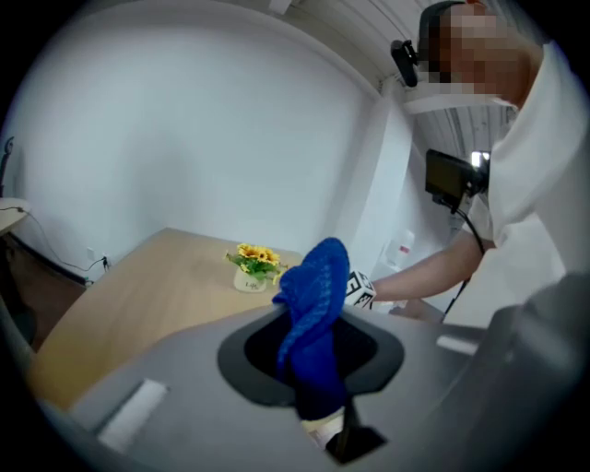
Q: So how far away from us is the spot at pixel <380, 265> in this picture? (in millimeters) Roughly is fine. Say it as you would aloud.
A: one thousand four hundred forty-seven millimetres
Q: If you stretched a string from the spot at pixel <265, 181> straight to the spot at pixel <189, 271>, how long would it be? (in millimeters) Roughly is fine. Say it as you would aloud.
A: seven hundred eight millimetres
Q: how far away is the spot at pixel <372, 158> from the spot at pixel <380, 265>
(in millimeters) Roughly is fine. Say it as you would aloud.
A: one thousand one hundred forty-eight millimetres
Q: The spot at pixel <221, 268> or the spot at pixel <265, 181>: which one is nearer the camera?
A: the spot at pixel <221, 268>
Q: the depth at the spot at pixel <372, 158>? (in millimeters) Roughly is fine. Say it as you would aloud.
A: one thousand twenty-two millimetres
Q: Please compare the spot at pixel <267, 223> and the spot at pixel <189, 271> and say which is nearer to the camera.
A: the spot at pixel <189, 271>
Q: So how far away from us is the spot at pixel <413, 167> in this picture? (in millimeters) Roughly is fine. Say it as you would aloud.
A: one thousand six hundred one millimetres
